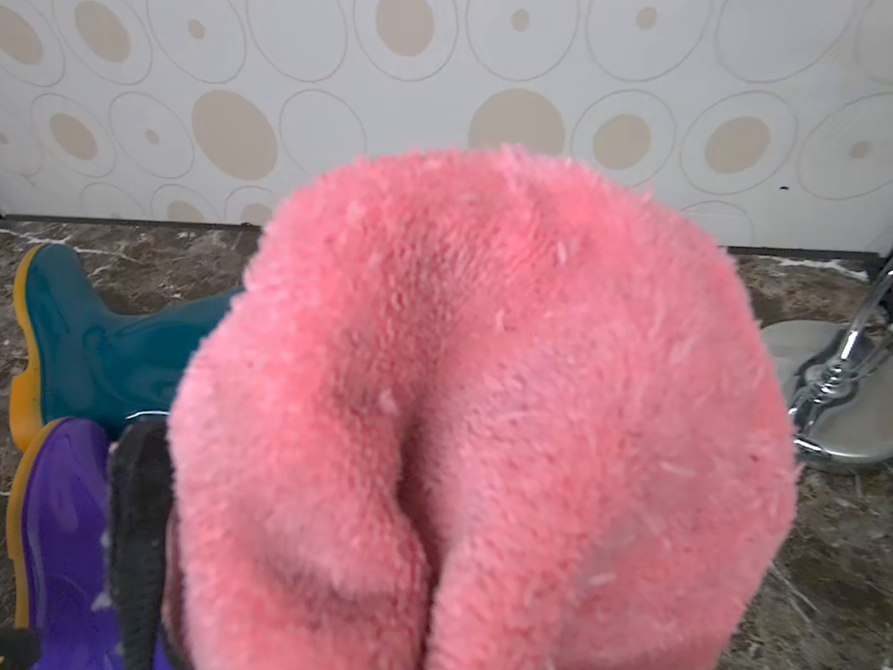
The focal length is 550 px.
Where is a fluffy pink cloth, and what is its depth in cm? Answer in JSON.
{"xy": [483, 430], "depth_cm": 7.5}
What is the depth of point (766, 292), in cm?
56.8
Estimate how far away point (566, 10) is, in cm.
49.5
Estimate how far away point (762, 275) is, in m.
0.580
